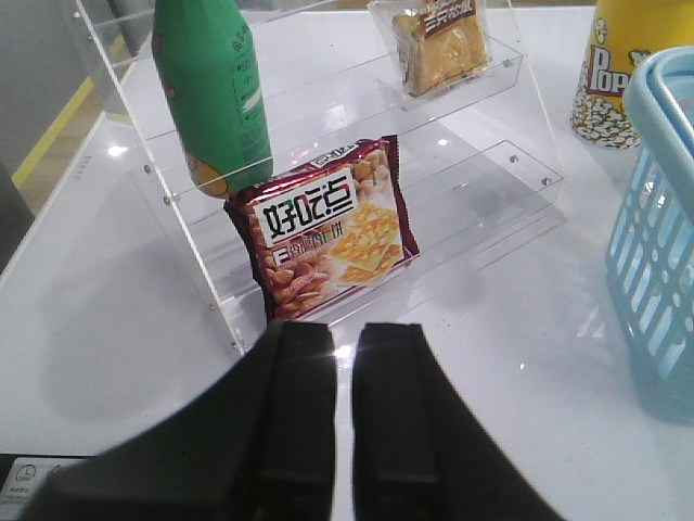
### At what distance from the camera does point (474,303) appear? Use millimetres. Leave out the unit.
460

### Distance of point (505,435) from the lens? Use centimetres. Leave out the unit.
38.0

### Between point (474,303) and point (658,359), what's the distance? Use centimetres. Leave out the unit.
14.0

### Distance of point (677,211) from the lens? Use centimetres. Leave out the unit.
33.0

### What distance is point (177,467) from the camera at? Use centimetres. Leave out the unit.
6.4

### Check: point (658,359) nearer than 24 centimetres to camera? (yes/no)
No

